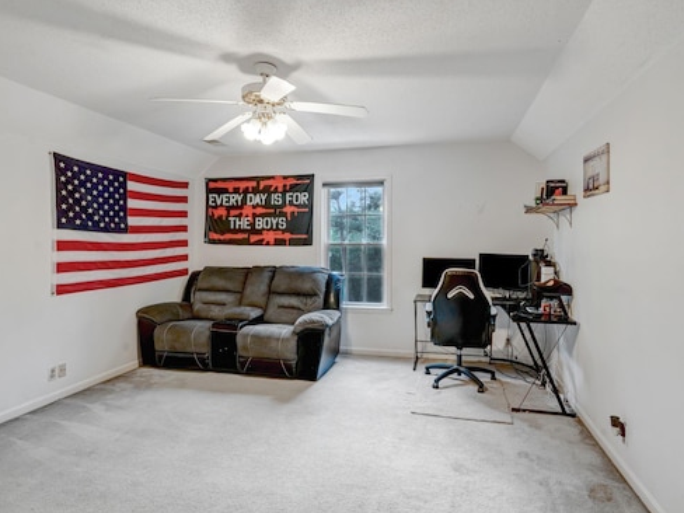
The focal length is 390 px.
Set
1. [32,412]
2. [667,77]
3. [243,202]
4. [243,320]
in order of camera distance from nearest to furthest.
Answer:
1. [667,77]
2. [32,412]
3. [243,320]
4. [243,202]

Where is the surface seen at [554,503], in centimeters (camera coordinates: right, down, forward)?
(113, 131, 206)

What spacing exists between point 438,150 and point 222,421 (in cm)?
363

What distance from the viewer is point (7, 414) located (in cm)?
314

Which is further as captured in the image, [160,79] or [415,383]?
[415,383]

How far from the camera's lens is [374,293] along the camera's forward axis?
4931 millimetres

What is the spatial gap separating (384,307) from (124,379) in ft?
9.52

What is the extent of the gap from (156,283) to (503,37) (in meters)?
4.36

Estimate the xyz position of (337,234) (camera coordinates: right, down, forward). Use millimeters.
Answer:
(-55, -292, 5053)

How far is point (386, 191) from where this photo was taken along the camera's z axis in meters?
4.77

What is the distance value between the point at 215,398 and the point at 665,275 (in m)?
3.40

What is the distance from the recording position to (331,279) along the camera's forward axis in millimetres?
4616

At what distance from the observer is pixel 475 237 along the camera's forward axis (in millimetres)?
4492

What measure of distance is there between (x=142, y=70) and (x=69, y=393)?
2916 mm

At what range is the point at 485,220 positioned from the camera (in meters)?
4.46

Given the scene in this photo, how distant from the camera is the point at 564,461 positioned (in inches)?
96.0

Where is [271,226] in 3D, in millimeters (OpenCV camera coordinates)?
(-927, -406, 5125)

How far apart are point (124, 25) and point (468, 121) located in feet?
9.37

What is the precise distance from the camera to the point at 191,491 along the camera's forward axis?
7.32 feet

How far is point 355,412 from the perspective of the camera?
321 centimetres

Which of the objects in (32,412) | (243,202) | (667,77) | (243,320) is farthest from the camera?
(243,202)

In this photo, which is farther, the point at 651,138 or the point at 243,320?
the point at 243,320

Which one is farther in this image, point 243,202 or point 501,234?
point 243,202
